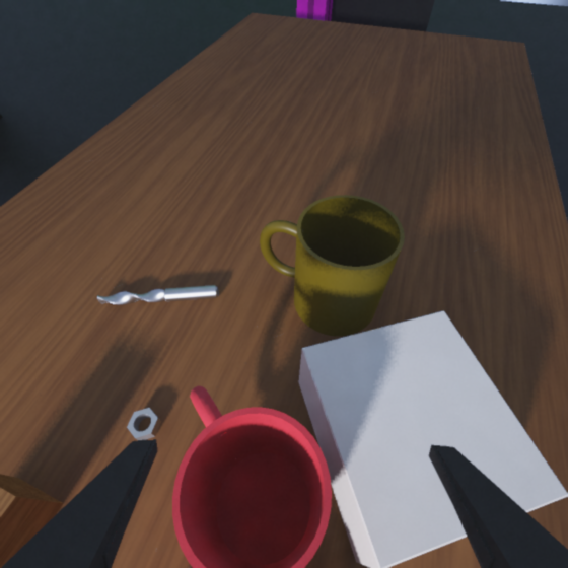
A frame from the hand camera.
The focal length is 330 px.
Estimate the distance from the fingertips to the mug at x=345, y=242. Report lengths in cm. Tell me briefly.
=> 22 cm.
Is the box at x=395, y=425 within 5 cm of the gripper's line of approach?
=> No
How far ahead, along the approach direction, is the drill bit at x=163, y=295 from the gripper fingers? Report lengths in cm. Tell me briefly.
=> Looks like 20 cm.
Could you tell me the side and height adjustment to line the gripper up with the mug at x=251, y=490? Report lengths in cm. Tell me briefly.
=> Translate 3 cm left and 11 cm down.
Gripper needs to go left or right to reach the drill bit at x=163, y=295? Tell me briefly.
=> Pretty sure it's left.
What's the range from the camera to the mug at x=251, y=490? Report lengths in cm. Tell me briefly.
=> It's about 23 cm away.
